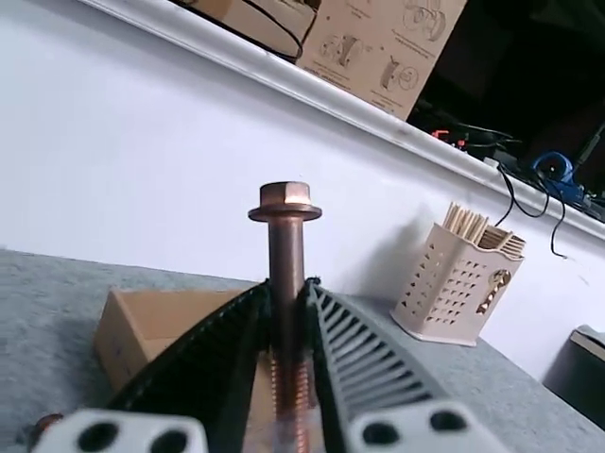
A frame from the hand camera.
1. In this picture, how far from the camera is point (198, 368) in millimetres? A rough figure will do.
That's 95 millimeters.
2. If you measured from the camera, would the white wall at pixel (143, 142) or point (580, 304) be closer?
The white wall at pixel (143, 142), I think.
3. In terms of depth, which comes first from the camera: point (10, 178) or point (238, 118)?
Pretty sure it's point (10, 178).
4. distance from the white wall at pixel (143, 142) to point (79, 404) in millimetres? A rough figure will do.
264 millimeters or so.
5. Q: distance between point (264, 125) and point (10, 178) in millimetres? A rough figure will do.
Somewhere around 263 millimeters.
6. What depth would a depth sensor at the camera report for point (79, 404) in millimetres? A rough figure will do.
Point (79, 404) sits about 284 millimeters away.
